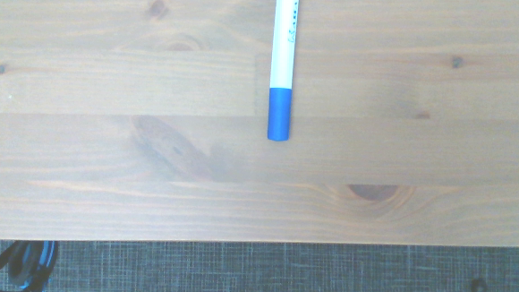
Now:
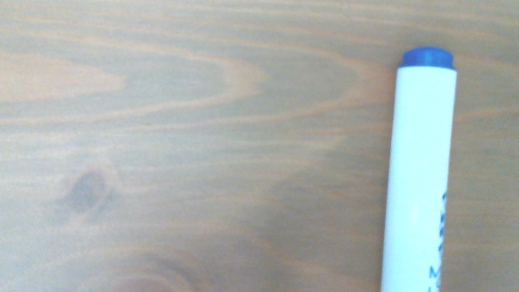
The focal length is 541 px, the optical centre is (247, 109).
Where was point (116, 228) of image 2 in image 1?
[169, 22]
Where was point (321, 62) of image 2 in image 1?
out of view
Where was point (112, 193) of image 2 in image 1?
[167, 8]
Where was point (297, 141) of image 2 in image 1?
out of view
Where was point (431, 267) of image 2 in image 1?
[289, 30]
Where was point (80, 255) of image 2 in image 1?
[155, 32]
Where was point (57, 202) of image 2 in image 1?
[145, 12]
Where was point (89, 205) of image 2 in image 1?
[158, 13]
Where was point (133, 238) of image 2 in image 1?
[175, 26]
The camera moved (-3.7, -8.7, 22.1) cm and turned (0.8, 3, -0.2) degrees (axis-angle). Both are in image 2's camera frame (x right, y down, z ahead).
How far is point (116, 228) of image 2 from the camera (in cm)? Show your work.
Match in image 1: (169, 22)
Lens distortion: small
Corrected for the turn = (169, 22) rotated by (-0.8, -3, 0.2) degrees = (140, 29)
Parallax in y = 29 - 228 = -199 px
Pixels from centre = 29 - 109 = -80 px
Depth = (focal length · move down - pixels from centre · move ahead) / parallax = (541 · (-8.7) - (-80) · 22.1) / (-199) = (-4706.7 - (-1768)) / (-199) = -2938.7 / (-199) = 14.8 cm
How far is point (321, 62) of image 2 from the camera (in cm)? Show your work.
Match in image 1: out of view, so can't triangulate
Depth by eye ≈ 15.3 cm
